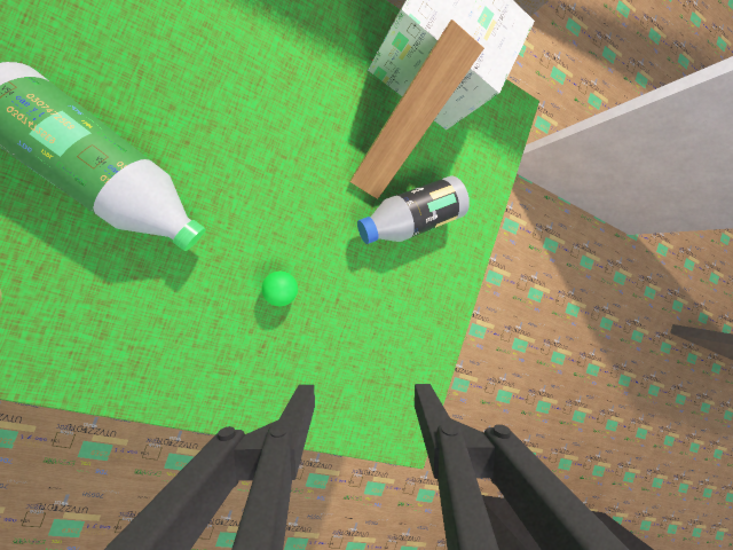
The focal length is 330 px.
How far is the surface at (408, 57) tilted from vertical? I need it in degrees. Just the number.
0

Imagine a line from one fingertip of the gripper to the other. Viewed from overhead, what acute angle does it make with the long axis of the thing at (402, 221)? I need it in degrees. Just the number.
21

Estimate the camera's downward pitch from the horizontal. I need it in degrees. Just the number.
72

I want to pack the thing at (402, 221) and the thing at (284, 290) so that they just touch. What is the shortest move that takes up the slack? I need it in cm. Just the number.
9.4

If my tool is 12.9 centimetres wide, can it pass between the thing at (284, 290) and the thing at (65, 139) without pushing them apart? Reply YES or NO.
NO

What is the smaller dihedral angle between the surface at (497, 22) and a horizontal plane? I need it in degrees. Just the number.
0

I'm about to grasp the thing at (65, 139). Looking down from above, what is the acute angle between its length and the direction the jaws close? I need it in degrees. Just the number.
40

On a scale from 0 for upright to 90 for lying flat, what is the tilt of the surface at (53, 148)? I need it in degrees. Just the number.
79

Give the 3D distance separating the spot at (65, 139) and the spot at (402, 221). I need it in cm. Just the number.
31.0

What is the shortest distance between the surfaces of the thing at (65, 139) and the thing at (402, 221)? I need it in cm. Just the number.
16.4

